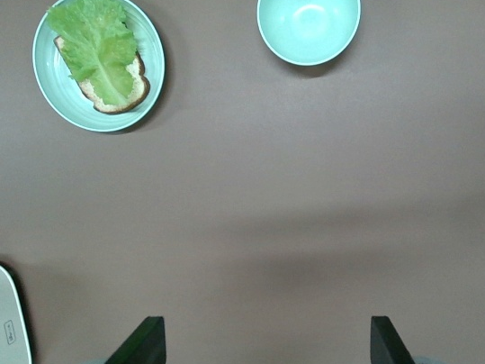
Q1. Robot, is the green bowl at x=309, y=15 under 800 millimetres from your finger tips? Answer yes or no.
A1. Yes.

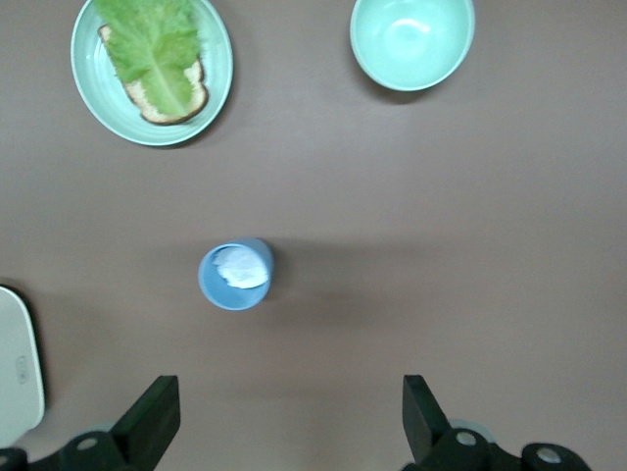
Q2. Robot, is the greyer cup at x=235, y=275 under 600 millimetres from your finger tips? Answer yes or no.
A2. Yes.

